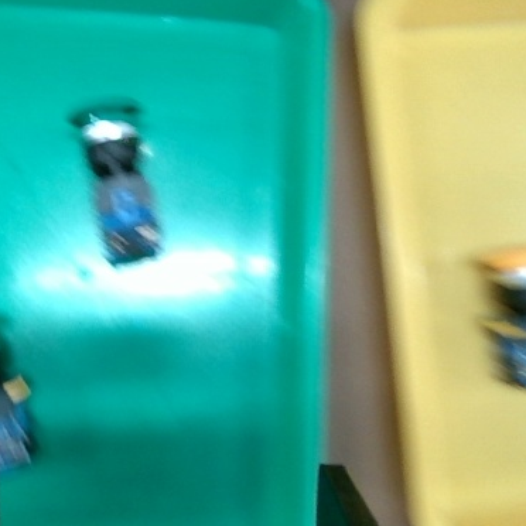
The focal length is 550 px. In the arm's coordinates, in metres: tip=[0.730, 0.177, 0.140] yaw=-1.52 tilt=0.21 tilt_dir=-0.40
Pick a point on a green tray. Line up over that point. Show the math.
Green tray: pixel (171, 368)
Spot straight below the gripper: (153, 408)
Offset right in the picture ≈ 0.010 m
Offset up in the picture ≈ 0.022 m
Picture right, in the arm's axes = (cos(yaw), sin(yaw)) = (cos(-1.52), sin(-1.52)) = (0.051, -0.999)
Picture up, in the arm's axes = (-sin(yaw), cos(yaw)) = (0.999, 0.051)
Move = offset right × picture right + offset up × picture up = 0.010 × (0.051, -0.999) + 0.022 × (0.999, 0.051) = (0.022, -0.009) m
Target = tip + move = (0.730, 0.177) + (0.022, -0.009) = (0.752, 0.168) m
Length of the move = √(0.022² + (-0.009)²) = 0.024 m
Lined up already (within 0.02 m)? 0.024 ≥ 0.02, so no
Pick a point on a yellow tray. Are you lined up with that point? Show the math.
Yellow tray: pixel (504, 65)
Spot straight below the gripper: (153, 408)
Offset right in the picture ≈ 0.211 m
Offset up in the picture ≈ 0.198 m
Picture right, in the arm's axes = (cos(yaw), sin(yaw)) = (cos(-1.52), sin(-1.52)) = (0.051, -0.999)
Picture up, in the arm's axes = (-sin(yaw), cos(yaw)) = (0.999, 0.051)
Move = offset right × picture right + offset up × picture up = 0.211 × (0.051, -0.999) + 0.198 × (0.999, 0.051) = (0.209, -0.201) m
Target = tip + move = (0.730, 0.177) + (0.209, -0.201) = (0.939, -0.024) m
Length of the move = √(0.209² + (-0.201)²) = 0.290 m
Lined up (within 0.02 m)? 0.290 ≥ 0.02, so no
